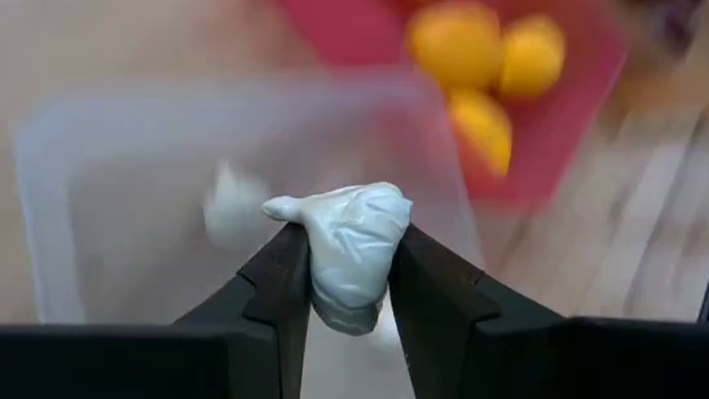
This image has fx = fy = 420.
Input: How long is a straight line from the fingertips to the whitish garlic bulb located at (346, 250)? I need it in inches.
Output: I'd put it at 0.8 inches.
